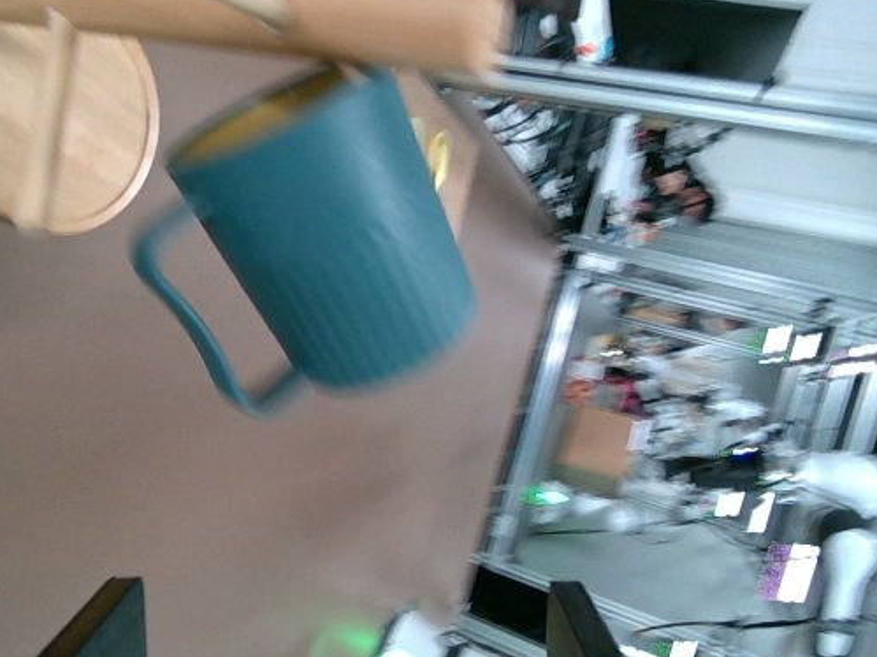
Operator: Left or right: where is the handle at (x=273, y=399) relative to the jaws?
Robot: My answer: left.
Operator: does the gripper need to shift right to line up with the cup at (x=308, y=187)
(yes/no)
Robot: no
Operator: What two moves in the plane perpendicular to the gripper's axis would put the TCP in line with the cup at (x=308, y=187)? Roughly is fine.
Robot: Move 1 inch to the left and 4 inches up.
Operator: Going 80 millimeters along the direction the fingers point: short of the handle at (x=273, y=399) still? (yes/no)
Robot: yes
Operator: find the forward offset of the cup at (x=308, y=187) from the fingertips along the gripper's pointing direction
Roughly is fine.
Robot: It's 2 inches.
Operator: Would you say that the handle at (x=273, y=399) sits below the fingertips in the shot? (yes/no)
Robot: No.
